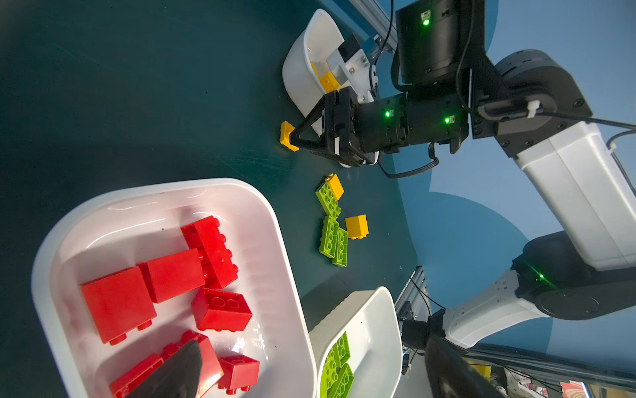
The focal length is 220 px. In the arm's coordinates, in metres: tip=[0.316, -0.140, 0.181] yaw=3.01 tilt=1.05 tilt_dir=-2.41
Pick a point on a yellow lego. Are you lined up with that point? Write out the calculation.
Yellow lego: pixel (332, 180)
Going straight down, the gripper lands at: (172, 311)
Offset right in the picture ~ 0.230 m
Offset up in the picture ~ 0.186 m
Picture right, in the arm's axes = (cos(yaw), sin(yaw)) = (cos(3.01), sin(3.01)) = (-0.991, 0.131)
Picture up, in the arm's axes = (-sin(yaw), cos(yaw)) = (-0.131, -0.991)
Move = offset right * picture right + offset up * picture up = 0.230 * (-0.991, 0.131) + 0.186 * (-0.131, -0.991) = (-0.252, -0.154) m
Target = tip + move = (0.316, -0.140) + (-0.252, -0.154) = (0.064, -0.294) m
Distance to move = sqrt((-0.252)**2 + (-0.154)**2) = 0.295 m
Lined up (within 0.02 m)? 0.295 >= 0.02, so no
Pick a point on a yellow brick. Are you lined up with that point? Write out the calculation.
Yellow brick: pixel (286, 127)
Going straight down, the gripper lands at: (172, 311)
Offset right in the picture ~ 0.115 m
Offset up in the picture ~ 0.228 m
Picture right, in the arm's axes = (cos(yaw), sin(yaw)) = (cos(3.01), sin(3.01)) = (-0.991, 0.131)
Picture up, in the arm's axes = (-sin(yaw), cos(yaw)) = (-0.131, -0.991)
Move = offset right * picture right + offset up * picture up = 0.115 * (-0.991, 0.131) + 0.228 * (-0.131, -0.991) = (-0.144, -0.211) m
Target = tip + move = (0.316, -0.140) + (-0.144, -0.211) = (0.172, -0.351) m
Distance to move = sqrt((-0.144)**2 + (-0.211)**2) = 0.255 m
Lined up (within 0.02 m)? 0.255 >= 0.02, so no
